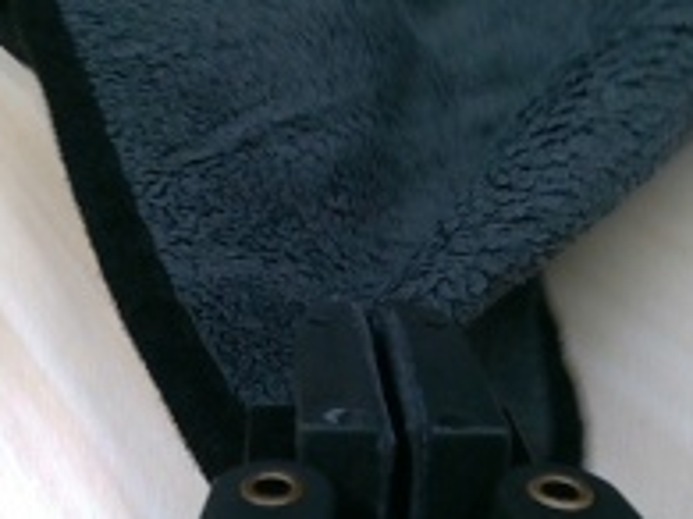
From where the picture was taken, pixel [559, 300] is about 15 cm away.
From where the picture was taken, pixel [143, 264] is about 14 cm away.
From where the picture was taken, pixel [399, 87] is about 18 cm away.
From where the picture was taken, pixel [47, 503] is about 14 cm away.
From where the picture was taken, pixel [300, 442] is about 8 cm away.
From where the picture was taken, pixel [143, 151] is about 16 cm away.
